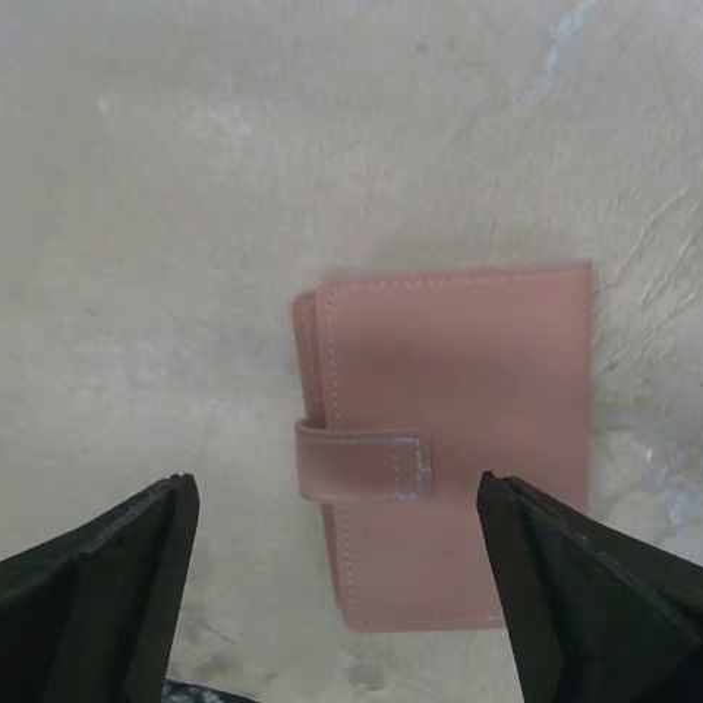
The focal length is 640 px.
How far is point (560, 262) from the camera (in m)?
0.176
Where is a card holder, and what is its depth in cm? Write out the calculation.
Location: (443, 355)
Edge pixels: (298, 451), (588, 444)
Apparent size = √((588 - 298)² + (451 - 444)²) = 290 px
Real size ≈ 8.5 cm
Depth = focal length · real size / apparent size = 640 · 8.5 / 290 = 18.8 cm
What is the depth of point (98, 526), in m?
0.110
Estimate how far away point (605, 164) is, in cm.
16.7
